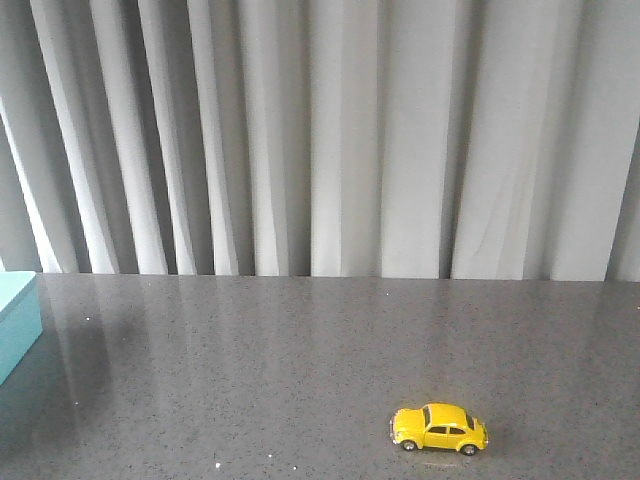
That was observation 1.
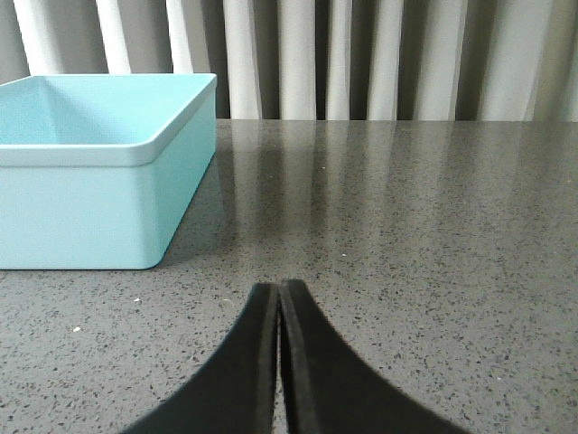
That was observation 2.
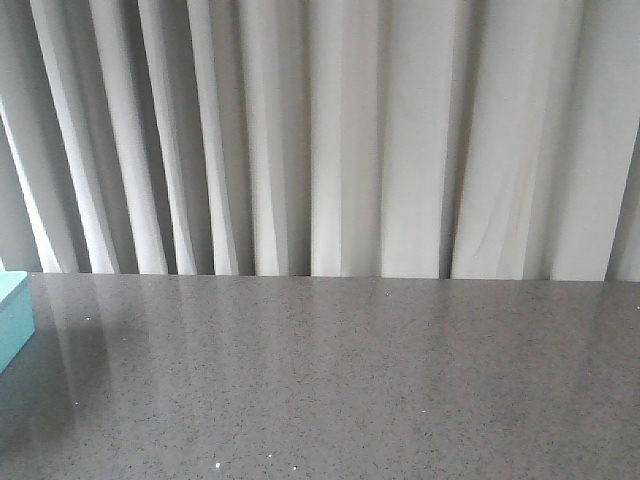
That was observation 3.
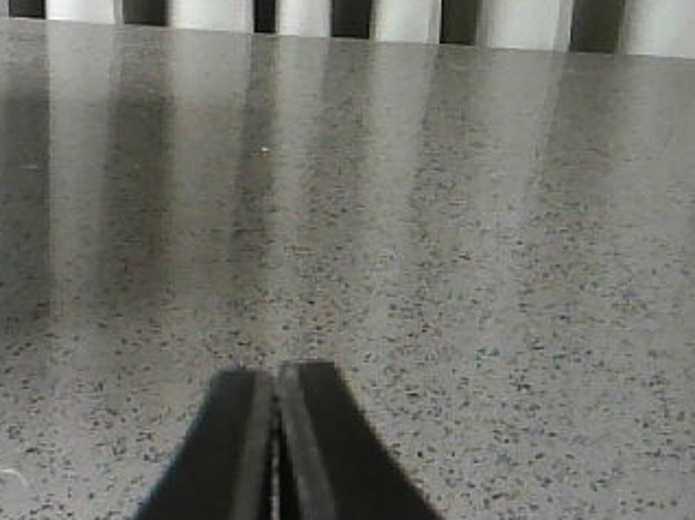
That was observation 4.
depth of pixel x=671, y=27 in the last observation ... 77 centimetres
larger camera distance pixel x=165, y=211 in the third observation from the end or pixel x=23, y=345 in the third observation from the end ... pixel x=165, y=211 in the third observation from the end
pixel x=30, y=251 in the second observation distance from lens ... 34 centimetres
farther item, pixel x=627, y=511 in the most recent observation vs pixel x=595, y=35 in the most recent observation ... pixel x=595, y=35 in the most recent observation
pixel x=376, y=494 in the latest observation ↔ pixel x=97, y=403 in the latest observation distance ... 27 centimetres
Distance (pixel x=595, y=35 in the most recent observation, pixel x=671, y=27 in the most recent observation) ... 5 centimetres
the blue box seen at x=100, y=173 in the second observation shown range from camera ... 31 centimetres
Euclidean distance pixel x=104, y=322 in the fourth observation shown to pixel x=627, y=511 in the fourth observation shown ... 19 centimetres
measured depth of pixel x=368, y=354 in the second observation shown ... 27 centimetres
